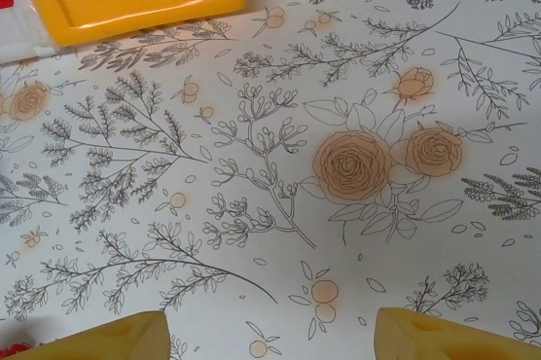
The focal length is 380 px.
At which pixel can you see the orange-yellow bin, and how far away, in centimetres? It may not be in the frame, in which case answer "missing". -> <137, 2>, 21.3 cm
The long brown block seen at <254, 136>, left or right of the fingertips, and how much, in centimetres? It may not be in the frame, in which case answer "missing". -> missing
